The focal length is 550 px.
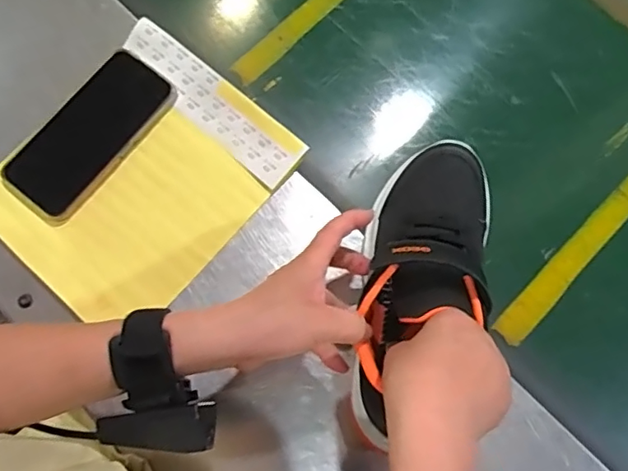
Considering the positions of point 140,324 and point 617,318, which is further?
point 617,318

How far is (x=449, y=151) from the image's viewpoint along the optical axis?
43.6 cm

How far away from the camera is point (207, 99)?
1.668 ft

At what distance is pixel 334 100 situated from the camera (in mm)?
545

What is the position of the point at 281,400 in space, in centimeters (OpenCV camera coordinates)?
(-2.7, 13.5, 44.6)

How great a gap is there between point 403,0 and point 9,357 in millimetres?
478

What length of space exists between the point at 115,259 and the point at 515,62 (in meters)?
0.431

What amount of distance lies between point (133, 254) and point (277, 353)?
0.662ft

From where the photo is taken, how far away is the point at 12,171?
1.605ft

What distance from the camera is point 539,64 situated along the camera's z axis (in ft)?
1.803

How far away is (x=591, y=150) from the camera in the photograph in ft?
1.723

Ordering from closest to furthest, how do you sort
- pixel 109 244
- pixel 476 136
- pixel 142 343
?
pixel 142 343 → pixel 109 244 → pixel 476 136

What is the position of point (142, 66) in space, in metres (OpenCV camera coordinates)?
(-0.160, -0.158, 0.511)

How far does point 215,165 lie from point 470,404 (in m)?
0.310

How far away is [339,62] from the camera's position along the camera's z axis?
1.810ft

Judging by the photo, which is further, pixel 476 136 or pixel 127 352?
pixel 476 136

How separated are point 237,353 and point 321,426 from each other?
0.474ft

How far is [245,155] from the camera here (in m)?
0.497

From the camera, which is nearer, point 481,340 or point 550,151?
point 481,340

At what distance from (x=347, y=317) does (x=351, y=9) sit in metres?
0.356

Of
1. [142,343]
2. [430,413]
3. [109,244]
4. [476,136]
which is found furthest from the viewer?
[476,136]

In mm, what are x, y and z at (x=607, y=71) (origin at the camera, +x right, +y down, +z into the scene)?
(294, -165, 546)

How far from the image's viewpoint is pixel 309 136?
1.763 feet
